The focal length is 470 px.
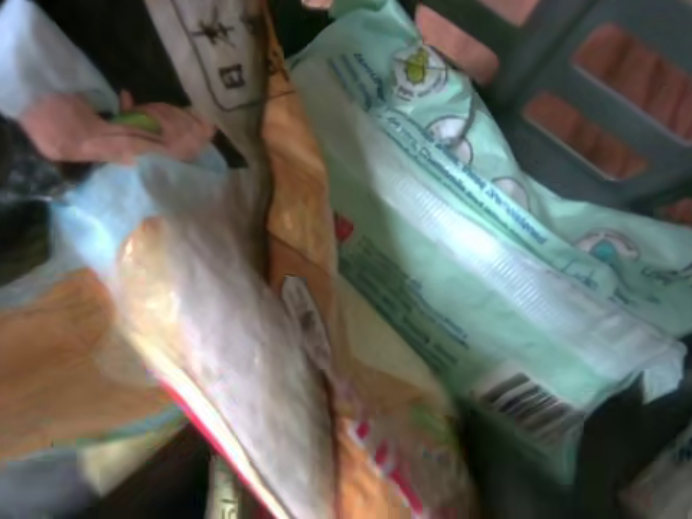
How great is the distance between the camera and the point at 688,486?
0.101 meters

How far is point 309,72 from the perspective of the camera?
108mm

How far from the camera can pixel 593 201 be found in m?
0.104

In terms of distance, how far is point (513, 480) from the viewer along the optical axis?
6.6 centimetres
